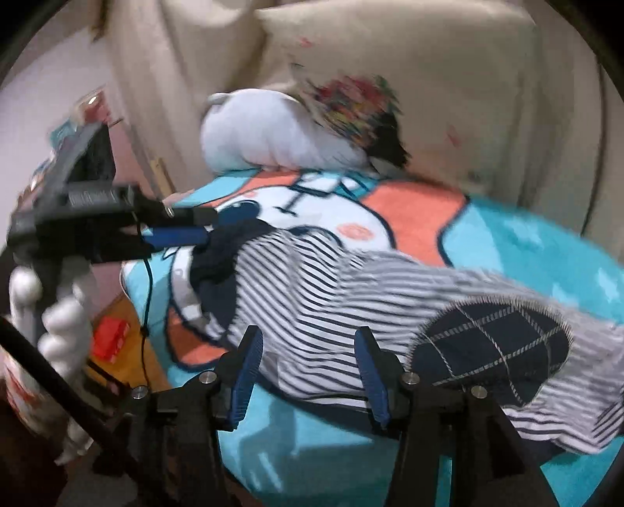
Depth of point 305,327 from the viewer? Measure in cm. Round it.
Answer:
17 cm
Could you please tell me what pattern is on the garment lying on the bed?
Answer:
Dark and white stripes
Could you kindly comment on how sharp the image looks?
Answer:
Somewhat soft and blurry
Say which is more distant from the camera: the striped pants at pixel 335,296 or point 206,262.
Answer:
Point 206,262
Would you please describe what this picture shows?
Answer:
Black gripper jaws with blue tips reach towards a striped garment on a colourful cartoon-print bed cover, with pillows behind it and another gripper held by a white-gloved hand at the left.
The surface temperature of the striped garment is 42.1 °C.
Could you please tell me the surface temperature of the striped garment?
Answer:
42.1 °C
